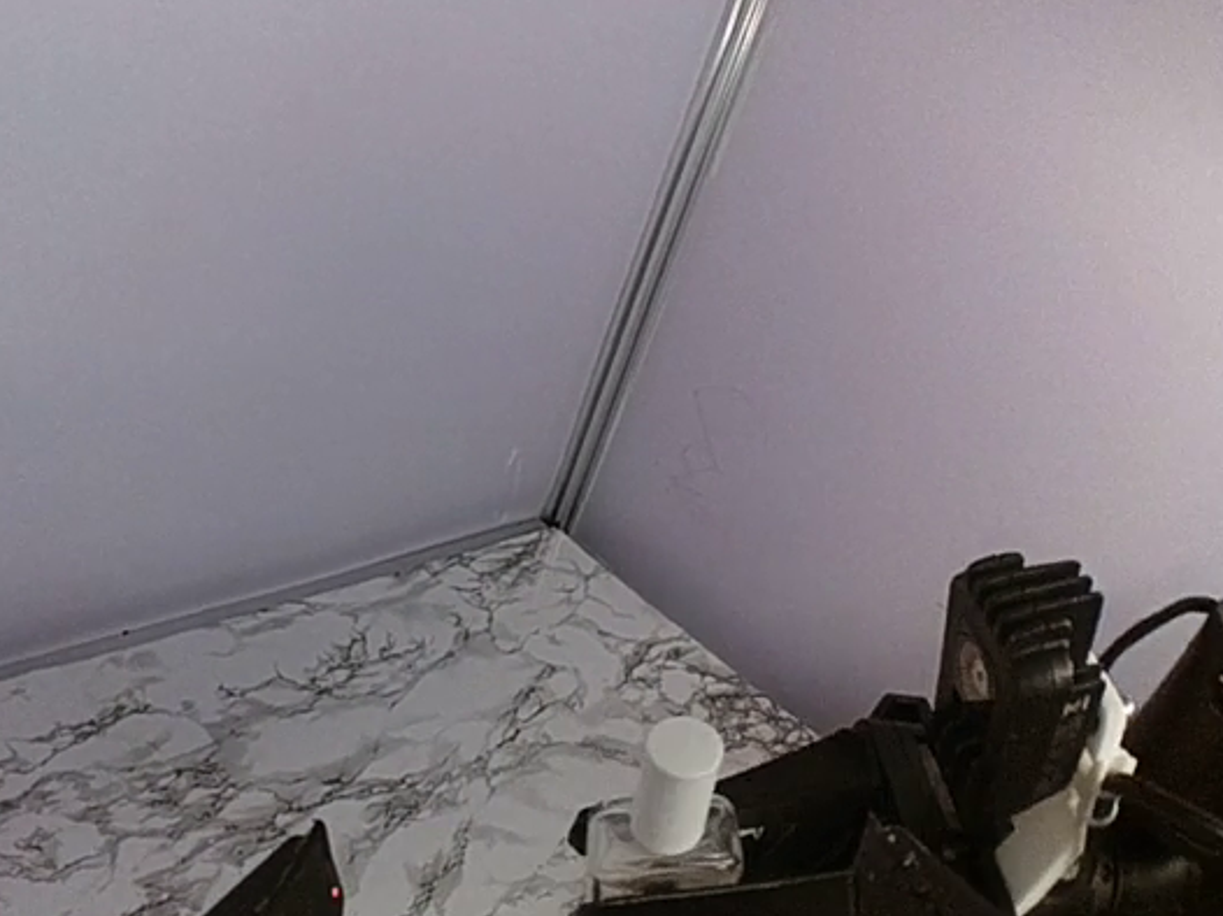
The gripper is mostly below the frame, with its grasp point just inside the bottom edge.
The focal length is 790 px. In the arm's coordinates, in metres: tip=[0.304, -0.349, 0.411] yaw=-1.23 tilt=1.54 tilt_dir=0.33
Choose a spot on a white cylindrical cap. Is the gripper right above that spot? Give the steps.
White cylindrical cap: at (684, 747)
Spot straight below the gripper: below the picture
Gap right in the picture ≈ 0.026 m
Gap up in the picture ≈ 0.049 m
Picture right, in the arm's axes = (cos(yaw), sin(yaw)) = (cos(-1.23), sin(-1.23)) = (0.334, -0.942)
Picture up, in the arm's axes = (-sin(yaw), cos(yaw)) = (0.942, 0.334)
Move = gap right · picture right + gap up · picture up = 0.026 · (0.334, -0.942) + 0.049 · (0.942, 0.334) = (0.055, -0.008) m
New position = tip + move = (0.304, -0.349) + (0.055, -0.008) = (0.359, -0.357) m
Distance to move = √(0.055² + (-0.008)²) = 0.056 m
Lined up (within 0.02 m)? 0.056 ≥ 0.02, so no
